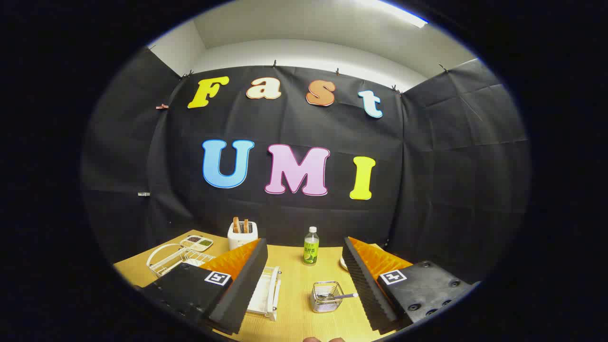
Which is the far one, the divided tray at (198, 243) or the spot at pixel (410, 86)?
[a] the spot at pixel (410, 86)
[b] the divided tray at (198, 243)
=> a
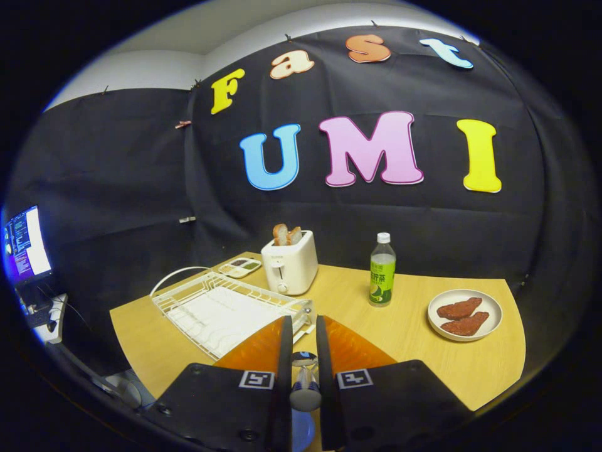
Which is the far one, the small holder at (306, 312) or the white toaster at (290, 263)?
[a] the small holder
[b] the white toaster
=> b
